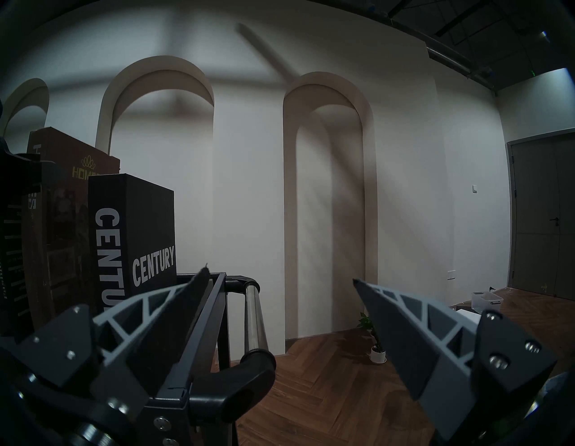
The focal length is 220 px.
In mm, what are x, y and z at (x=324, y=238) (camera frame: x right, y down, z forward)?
(340, 130, 1846)

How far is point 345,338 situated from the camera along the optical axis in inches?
68.80

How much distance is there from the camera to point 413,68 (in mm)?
1899

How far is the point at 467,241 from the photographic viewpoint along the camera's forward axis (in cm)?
229.5

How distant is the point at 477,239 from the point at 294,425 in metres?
2.830

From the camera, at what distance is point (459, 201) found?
7.447 feet

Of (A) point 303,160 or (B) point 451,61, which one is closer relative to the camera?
(A) point 303,160

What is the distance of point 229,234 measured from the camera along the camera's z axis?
146.9 centimetres

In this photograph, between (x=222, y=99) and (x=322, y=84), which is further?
(x=322, y=84)

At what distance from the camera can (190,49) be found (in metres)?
1.397

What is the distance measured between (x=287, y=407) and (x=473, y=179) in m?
3.033

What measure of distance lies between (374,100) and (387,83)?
0.880 feet

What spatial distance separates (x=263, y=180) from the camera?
152.7cm

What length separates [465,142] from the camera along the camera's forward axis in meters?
2.333

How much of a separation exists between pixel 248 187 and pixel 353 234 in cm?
100.8

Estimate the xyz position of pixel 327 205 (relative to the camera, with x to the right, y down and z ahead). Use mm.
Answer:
(369, -150, 1854)

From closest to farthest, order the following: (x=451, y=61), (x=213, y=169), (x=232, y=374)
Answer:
(x=232, y=374) < (x=213, y=169) < (x=451, y=61)

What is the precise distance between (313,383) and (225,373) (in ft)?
4.506

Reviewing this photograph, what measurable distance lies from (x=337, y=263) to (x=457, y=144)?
2.076 metres

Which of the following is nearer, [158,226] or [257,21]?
[158,226]

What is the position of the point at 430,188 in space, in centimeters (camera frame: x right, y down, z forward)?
(134.5, -31.7, 189.7)

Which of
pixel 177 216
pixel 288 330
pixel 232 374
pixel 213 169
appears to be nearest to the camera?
pixel 232 374

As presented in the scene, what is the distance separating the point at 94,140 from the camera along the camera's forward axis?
48.92 inches
